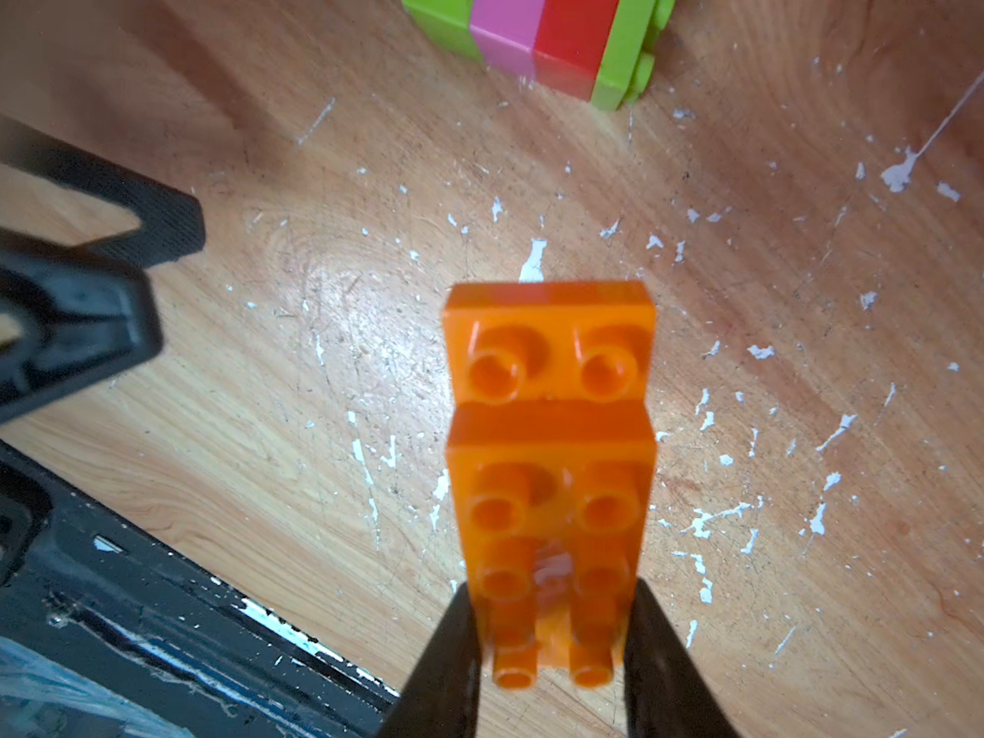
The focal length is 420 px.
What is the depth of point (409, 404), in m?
0.191
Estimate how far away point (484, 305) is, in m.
0.066
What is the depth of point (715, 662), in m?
0.235
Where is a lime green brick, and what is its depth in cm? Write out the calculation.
Location: (625, 66)
Edge pixels: (607, 44), (654, 60)
Size in pixels = √((654 − 607)² + (60 − 44)²) = 50 px
Physical size ≈ 1.5 cm
Depth = focal length × physical size ÷ size in pixels = 420 × 1.5 ÷ 50 = 12.6 cm
